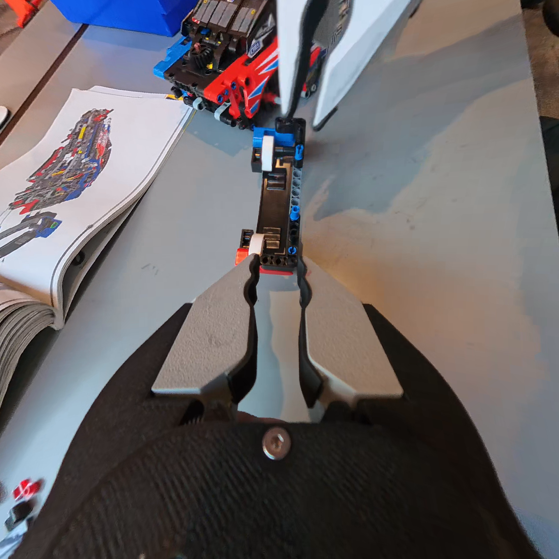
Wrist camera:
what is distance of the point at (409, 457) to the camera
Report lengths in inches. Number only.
1.9
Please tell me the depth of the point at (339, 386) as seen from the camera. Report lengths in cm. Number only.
6.5
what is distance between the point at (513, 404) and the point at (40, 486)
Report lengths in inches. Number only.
11.3
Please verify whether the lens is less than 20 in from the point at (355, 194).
Yes.
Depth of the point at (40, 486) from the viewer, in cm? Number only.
15.2
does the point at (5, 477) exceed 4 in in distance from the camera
Yes.
